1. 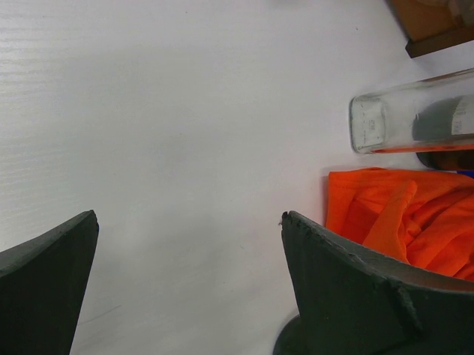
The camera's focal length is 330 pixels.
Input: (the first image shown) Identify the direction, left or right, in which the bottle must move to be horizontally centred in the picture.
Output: left
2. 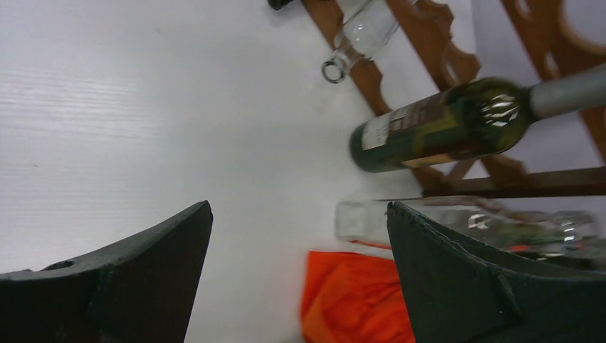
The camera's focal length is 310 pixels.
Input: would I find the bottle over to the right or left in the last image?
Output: right
